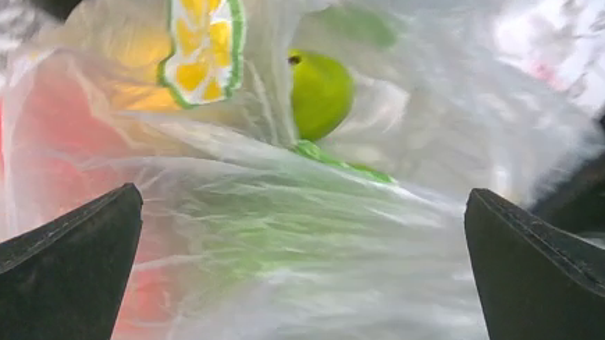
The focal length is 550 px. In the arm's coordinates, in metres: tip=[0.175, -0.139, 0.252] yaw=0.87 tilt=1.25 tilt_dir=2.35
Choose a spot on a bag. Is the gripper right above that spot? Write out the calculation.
Bag: pixel (294, 265)
Where the gripper would land: (276, 229)
Offset right in the picture ≈ 0.008 m
Offset up in the picture ≈ -0.011 m
Picture right, in the arm's axes = (cos(yaw), sin(yaw)) = (cos(0.87), sin(0.87)) = (0.645, 0.764)
Picture up, in the arm's axes = (-sin(yaw), cos(yaw)) = (-0.764, 0.645)
Move = offset right · picture right + offset up · picture up = 0.008 · (0.645, 0.764) + (-0.011) · (-0.764, 0.645) = (0.014, -0.001) m
Goal = tip + move = (0.175, -0.139) + (0.014, -0.001) = (0.189, -0.140) m
Length of the move = √(0.014² + (-0.001)²) = 0.014 m
Lined up (within 0.02 m)? 0.014 < 0.02, so yes
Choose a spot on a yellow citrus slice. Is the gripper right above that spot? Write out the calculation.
Yellow citrus slice: pixel (203, 36)
Where the gripper would land: (276, 229)
Offset right in the picture ≈ -0.029 m
Offset up in the picture ≈ 0.071 m
Picture right, in the arm's axes = (cos(yaw), sin(yaw)) = (cos(0.87), sin(0.87)) = (0.645, 0.764)
Picture up, in the arm's axes = (-sin(yaw), cos(yaw)) = (-0.764, 0.645)
Move = offset right · picture right + offset up · picture up = -0.029 · (0.645, 0.764) + 0.071 · (-0.764, 0.645) = (-0.073, 0.024) m
Goal = tip + move = (0.175, -0.139) + (-0.073, 0.024) = (0.102, -0.115) m
Length of the move = √((-0.073)² + 0.024²) = 0.077 m
Lined up (within 0.02 m)? 0.077 ≥ 0.02, so no
